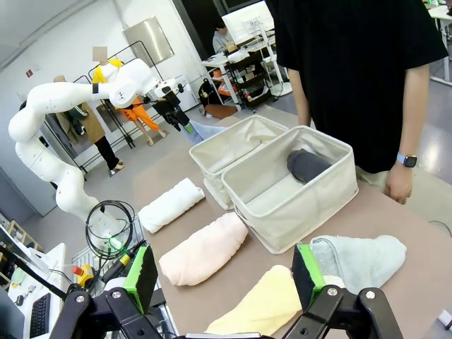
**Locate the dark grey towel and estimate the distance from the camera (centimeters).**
307,164, 65.1 centimetres

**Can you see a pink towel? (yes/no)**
Yes

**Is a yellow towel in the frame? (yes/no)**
Yes

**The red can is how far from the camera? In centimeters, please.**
No red can in view, so I can't say.

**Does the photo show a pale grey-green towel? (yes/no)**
Yes

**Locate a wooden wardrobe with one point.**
I can't spot any wooden wardrobe.

